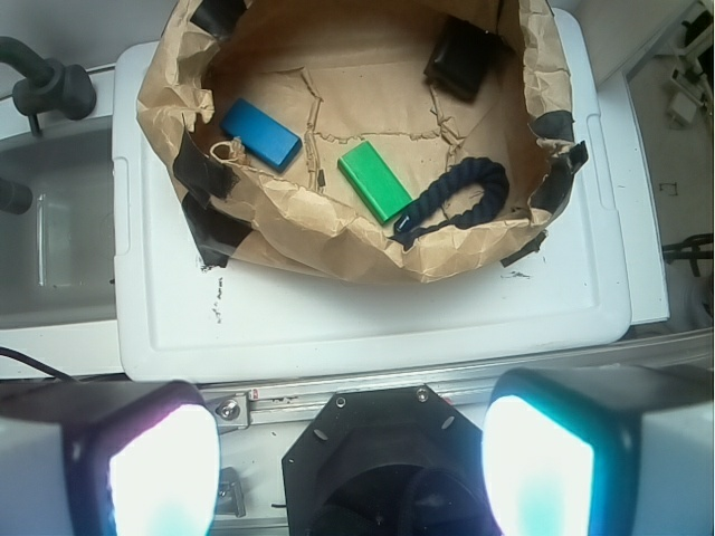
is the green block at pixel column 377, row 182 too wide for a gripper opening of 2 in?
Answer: no
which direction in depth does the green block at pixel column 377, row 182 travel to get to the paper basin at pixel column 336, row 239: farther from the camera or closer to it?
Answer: closer
